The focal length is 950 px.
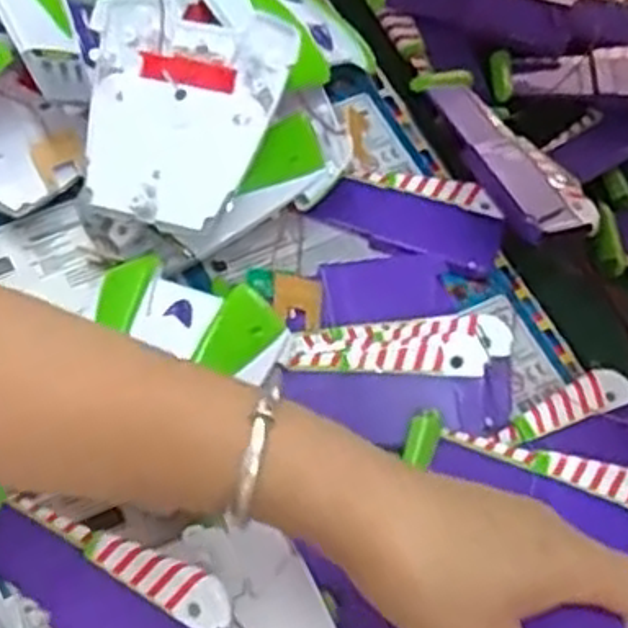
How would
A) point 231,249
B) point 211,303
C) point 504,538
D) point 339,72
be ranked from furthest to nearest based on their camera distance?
1. point 339,72
2. point 231,249
3. point 211,303
4. point 504,538

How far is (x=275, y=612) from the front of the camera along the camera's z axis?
388mm

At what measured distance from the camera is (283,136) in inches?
18.07

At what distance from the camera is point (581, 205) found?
520 millimetres

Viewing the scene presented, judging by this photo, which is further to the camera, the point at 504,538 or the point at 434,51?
the point at 434,51

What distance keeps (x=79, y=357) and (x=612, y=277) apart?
1.049 feet

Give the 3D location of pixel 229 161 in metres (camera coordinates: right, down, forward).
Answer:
(-0.039, -0.070, 0.434)

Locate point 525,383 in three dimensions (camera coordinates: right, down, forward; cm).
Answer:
(10.2, 3.4, 48.4)

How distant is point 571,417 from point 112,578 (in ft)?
0.736

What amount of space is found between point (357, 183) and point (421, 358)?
0.112 meters

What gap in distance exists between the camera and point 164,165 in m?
0.440

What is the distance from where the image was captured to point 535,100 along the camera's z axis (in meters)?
0.556

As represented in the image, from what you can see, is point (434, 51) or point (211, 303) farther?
point (434, 51)

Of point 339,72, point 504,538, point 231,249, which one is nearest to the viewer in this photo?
point 504,538

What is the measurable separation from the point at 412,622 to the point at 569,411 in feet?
0.587

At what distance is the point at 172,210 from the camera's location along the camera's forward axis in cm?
43.5

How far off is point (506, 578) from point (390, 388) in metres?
0.134

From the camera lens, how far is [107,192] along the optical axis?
0.443 meters

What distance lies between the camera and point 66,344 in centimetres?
31.0

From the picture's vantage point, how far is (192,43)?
45.1cm

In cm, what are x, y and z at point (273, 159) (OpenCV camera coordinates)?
(-2.0, -7.5, 45.9)

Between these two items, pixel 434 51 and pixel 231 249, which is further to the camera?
pixel 434 51

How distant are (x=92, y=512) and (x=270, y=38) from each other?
23.5 centimetres
